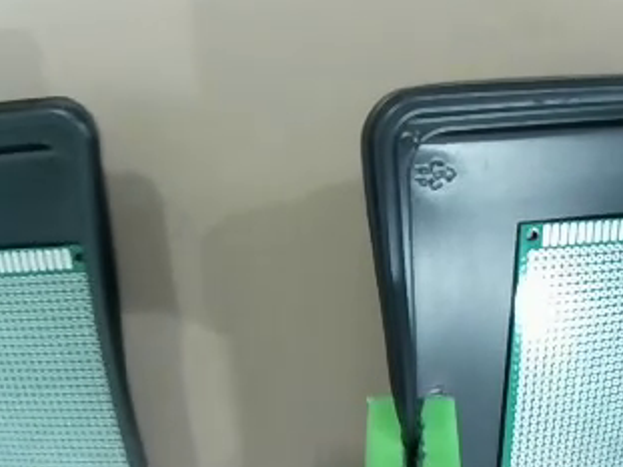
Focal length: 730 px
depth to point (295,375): 19.6 cm
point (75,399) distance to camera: 19.5 cm
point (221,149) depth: 17.9 cm
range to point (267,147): 17.9 cm
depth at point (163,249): 18.6 cm
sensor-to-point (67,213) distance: 18.0 cm
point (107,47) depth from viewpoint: 17.1 cm
